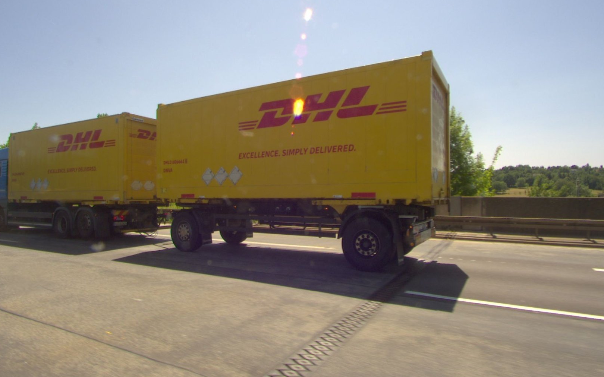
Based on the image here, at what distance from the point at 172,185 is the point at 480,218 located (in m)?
10.3

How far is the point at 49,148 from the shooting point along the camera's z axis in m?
13.0

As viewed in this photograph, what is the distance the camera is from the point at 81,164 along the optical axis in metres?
12.0

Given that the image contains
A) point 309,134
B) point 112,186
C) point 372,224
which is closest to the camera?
point 372,224

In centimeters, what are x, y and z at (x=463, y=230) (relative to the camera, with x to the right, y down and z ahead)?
(607, 152, 1416)

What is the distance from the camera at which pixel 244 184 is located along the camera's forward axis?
345 inches

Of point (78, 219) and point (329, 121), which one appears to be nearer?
point (329, 121)

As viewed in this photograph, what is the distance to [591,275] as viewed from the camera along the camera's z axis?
7.37 m

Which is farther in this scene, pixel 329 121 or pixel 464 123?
pixel 464 123

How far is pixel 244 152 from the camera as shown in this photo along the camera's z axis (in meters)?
8.81

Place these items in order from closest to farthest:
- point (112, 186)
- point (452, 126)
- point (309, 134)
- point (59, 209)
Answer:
point (309, 134), point (452, 126), point (112, 186), point (59, 209)

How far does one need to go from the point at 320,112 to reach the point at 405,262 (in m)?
3.84

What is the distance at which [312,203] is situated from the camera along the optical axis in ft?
28.1

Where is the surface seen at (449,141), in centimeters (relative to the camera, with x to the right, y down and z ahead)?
(329, -100, 841)

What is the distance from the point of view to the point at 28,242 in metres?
11.2

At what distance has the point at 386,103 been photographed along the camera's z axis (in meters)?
7.19

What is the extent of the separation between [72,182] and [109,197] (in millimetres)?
2104

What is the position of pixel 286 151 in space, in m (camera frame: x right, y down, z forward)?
(-0.34, -0.80, 8.24)

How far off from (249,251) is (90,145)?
6.67 metres

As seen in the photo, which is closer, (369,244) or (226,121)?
(369,244)

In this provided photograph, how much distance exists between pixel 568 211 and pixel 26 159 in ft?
65.4

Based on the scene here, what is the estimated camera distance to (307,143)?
797cm

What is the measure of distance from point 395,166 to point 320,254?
3.35 meters
